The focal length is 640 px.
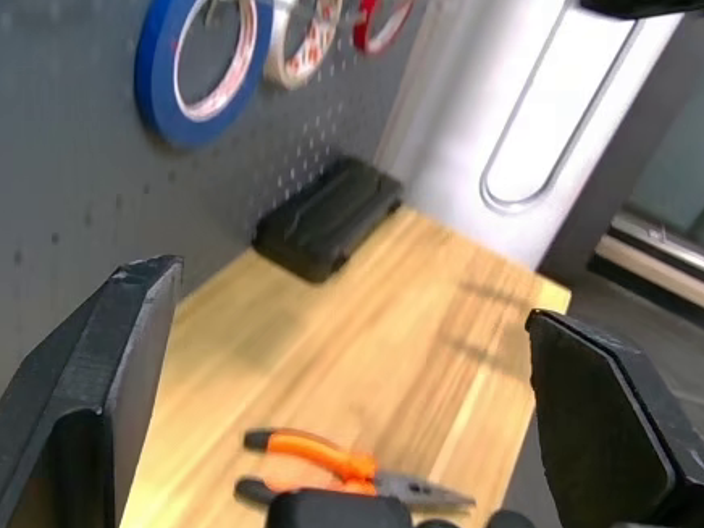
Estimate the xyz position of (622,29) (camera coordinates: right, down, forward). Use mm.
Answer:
(367, -320, 889)

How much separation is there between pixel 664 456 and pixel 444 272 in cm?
58.0

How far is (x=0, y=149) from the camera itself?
0.863ft

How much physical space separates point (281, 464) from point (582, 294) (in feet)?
5.181

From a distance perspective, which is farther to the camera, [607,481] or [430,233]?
[430,233]

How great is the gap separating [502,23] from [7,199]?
2.561ft

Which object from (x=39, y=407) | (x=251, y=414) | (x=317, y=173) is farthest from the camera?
(x=317, y=173)

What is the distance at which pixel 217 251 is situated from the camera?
1.675ft

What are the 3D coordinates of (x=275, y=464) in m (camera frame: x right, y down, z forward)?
(-0.053, 0.136, 0.430)

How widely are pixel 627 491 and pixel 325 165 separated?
0.591 metres

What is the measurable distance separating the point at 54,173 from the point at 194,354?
0.735 ft

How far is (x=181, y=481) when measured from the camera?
40.2 cm

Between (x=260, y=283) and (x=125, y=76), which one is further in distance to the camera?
(x=260, y=283)

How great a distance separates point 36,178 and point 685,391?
168.5 cm

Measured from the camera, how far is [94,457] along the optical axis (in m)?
0.078

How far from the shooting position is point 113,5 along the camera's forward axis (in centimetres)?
29.1

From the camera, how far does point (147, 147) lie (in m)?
0.359

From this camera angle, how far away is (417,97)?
102.2 centimetres

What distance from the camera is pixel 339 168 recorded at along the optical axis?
0.706 m

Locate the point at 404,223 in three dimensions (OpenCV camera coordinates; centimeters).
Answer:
(5.6, -4.6, 72.2)

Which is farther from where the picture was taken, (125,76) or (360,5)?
(360,5)

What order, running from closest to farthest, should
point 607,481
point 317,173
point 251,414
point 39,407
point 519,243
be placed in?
point 39,407 → point 607,481 → point 251,414 → point 317,173 → point 519,243

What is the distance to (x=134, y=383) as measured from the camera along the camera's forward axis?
88mm
